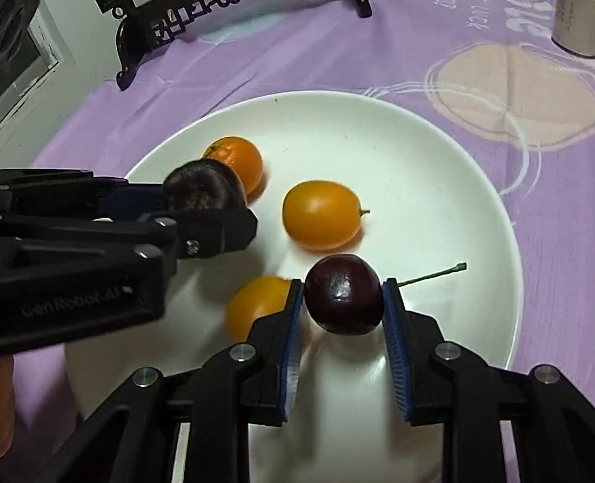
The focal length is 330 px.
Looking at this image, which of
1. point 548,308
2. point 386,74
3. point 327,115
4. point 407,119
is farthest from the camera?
point 386,74

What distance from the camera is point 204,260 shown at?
20.0cm

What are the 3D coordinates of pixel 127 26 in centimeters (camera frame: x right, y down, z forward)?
(-28.4, -31.9, 39.0)

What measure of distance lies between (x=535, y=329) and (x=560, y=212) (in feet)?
0.250

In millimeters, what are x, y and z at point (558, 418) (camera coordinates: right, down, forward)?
(51, 39, 45)

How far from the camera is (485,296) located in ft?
0.413

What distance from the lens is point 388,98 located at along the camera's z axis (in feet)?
0.797

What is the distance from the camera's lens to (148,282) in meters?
0.076

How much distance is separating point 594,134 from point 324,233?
8.58 inches

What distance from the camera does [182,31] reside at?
0.427m

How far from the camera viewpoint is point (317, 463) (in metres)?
0.124

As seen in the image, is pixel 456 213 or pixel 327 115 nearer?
pixel 456 213

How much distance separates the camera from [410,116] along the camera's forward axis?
0.177m

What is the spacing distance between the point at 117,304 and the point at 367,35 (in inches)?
14.27

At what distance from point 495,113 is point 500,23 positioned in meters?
0.197

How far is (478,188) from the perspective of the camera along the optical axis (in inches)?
5.67

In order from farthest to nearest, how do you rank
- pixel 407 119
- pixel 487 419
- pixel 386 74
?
1. pixel 386 74
2. pixel 407 119
3. pixel 487 419

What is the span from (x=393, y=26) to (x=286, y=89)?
0.163 m

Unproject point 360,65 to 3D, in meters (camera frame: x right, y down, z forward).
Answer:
(0.057, -0.167, 0.280)

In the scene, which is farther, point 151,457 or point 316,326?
point 316,326

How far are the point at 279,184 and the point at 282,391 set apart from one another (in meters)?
0.159

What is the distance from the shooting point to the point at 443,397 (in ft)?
0.207

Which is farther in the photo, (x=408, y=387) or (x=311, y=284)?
(x=311, y=284)
